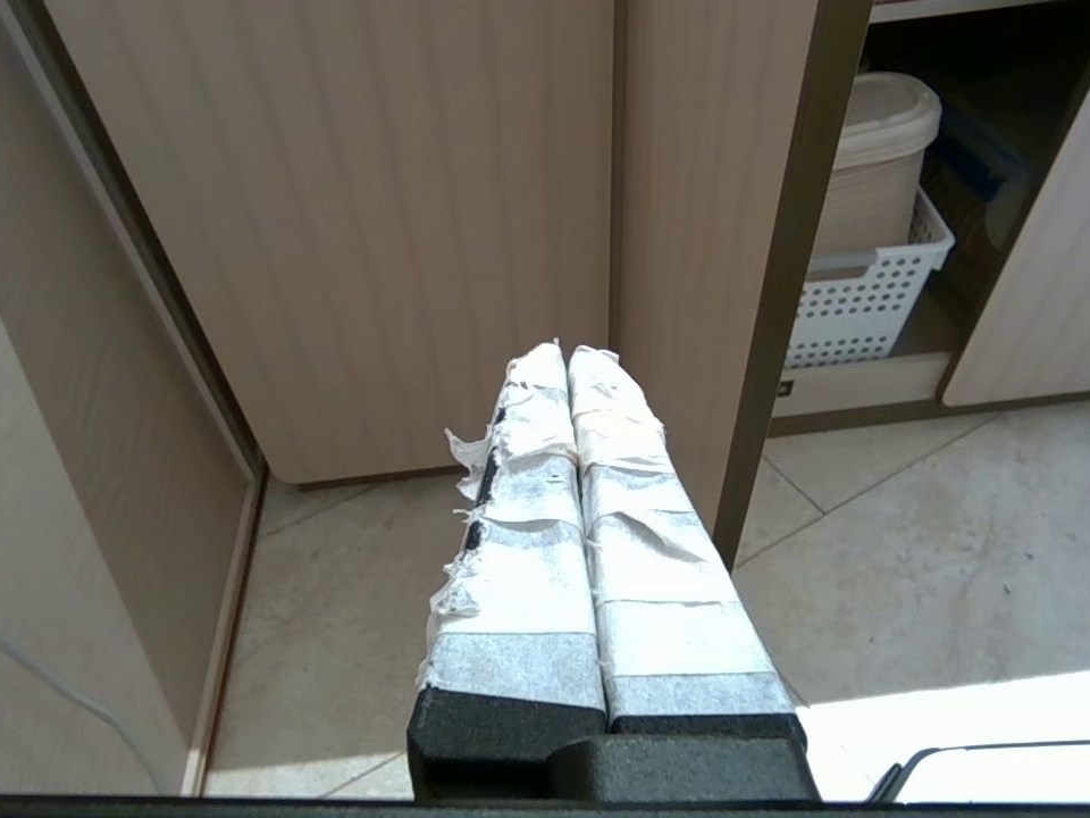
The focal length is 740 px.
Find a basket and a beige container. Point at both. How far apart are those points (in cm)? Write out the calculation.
Basket: pixel (853, 310), depth ≈ 85.1 cm
Beige container: pixel (894, 109), depth ≈ 74.7 cm
Gap across the image ≈ 19.1 cm
Depth gap = 85.1 - 74.7 = 10.4 cm
Distance = √(gap across the image² + depth gap²) = √(19.1² + 10.4²) = 21.7 cm
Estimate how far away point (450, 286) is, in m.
0.762
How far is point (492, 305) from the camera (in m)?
0.784
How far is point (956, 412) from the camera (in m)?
0.974
